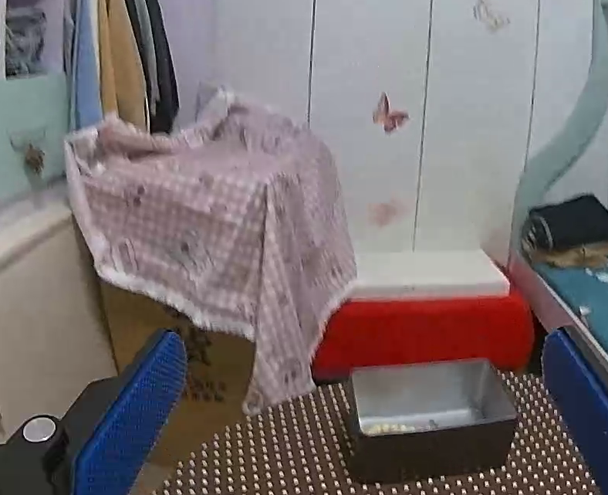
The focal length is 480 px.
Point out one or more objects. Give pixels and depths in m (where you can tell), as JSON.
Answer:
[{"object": "metal tin", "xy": [430, 418]}, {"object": "pink checked cloth", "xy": [220, 218], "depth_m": 0.932}, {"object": "red-and-white bench", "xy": [428, 303], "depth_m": 1.463}]

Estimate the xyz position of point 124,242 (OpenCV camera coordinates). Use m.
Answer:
(-0.393, -0.004, 0.993)

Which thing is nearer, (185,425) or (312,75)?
(185,425)

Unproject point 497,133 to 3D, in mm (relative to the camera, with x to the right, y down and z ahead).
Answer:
(693, -408, 1585)

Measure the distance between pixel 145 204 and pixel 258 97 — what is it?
78.5 cm

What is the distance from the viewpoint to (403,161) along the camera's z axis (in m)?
1.65

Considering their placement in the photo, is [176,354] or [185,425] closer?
[176,354]

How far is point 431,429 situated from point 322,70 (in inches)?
55.23

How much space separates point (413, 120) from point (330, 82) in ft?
1.06

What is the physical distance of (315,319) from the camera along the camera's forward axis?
124.2 cm

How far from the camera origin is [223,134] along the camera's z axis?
4.912ft

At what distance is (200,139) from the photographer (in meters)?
1.45

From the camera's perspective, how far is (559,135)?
1547mm

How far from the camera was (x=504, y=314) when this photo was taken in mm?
1444

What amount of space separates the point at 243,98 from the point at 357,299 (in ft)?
2.47

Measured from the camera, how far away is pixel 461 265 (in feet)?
5.30

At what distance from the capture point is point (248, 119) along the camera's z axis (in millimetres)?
1467

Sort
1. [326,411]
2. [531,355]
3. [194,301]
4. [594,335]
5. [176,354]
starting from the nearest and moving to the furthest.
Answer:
[176,354] → [326,411] → [194,301] → [594,335] → [531,355]
